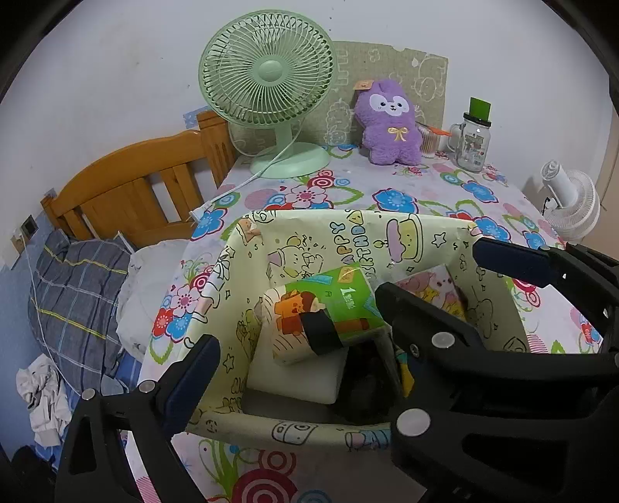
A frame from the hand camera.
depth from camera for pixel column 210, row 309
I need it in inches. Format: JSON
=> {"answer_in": 5.2}
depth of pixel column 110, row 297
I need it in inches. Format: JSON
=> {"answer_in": 20.3}
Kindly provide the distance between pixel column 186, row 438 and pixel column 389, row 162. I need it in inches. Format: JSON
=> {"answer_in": 21.8}
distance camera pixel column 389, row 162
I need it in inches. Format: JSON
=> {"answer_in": 17.7}
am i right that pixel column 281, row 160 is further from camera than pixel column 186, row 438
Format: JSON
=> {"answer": true}
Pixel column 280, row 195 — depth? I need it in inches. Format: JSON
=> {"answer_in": 15.4}
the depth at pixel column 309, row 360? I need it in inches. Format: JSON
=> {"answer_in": 5.9}
